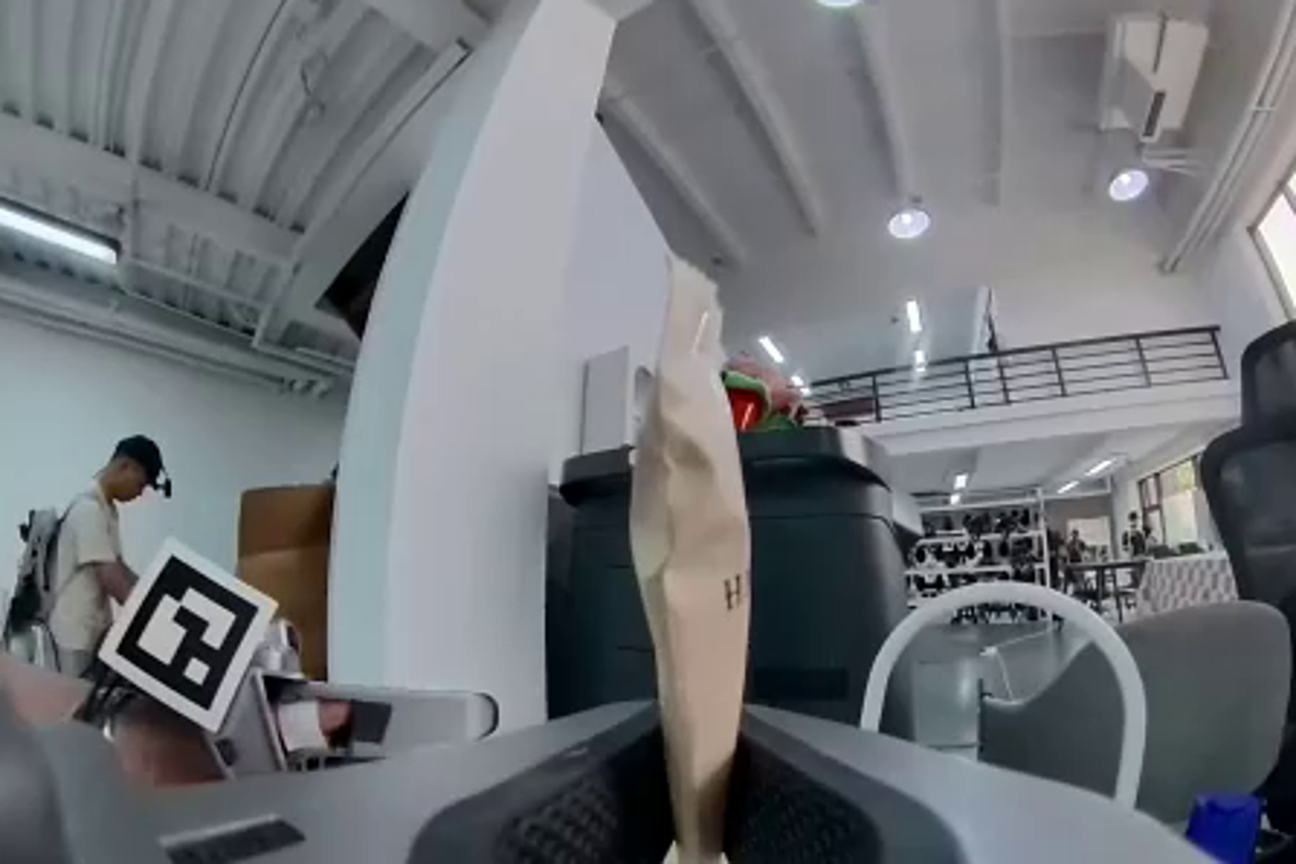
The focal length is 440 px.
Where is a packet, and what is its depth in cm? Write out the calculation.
Location: (685, 592)
Opposite edges: (650, 632), (746, 632)
Span in the image = 746 - 650 = 96 px
Real span ~ 2.0 cm
Depth = focal length * real span / span in the image = 440 * 2.0 / 96 = 9.2 cm
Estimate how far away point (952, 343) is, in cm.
556.8
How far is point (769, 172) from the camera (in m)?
4.862
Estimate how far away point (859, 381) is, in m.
6.059
